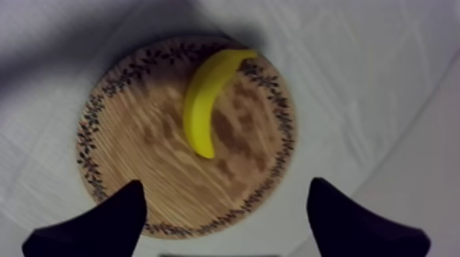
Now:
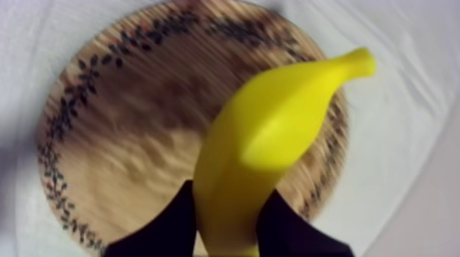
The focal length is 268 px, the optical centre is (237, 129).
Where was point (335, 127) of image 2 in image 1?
[285, 149]
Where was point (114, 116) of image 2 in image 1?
[154, 95]
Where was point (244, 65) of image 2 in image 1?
[244, 92]
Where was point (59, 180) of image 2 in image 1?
[94, 124]
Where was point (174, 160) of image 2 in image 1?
[179, 137]
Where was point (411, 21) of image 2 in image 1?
[362, 95]
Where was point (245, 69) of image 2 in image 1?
[244, 94]
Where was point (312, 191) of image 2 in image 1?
[257, 189]
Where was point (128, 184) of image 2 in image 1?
[141, 143]
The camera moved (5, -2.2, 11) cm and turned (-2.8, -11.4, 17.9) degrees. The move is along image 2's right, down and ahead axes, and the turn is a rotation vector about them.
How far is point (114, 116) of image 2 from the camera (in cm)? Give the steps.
In image 1: (154, 95)
Lens distortion: too large to triangulate
Estimated depth ≈ 19.0 cm
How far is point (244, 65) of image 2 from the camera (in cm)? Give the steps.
In image 1: (244, 92)
Lens distortion: small
Without the rotation = (244, 92) rotated by (2.8, 11.4, -17.9) degrees = (283, 69)
Shift in x = 283 − 244 = 39 px
Pixels from centre = 283 − 237 = 46 px
Depth = (focal length × move right − pixels from centre × move ahead) ÷ shift = (268 × 5 − 46 × 11) ÷ 39 = (1340 − 506) ÷ 39 = 834 ÷ 39 = 21.4 cm
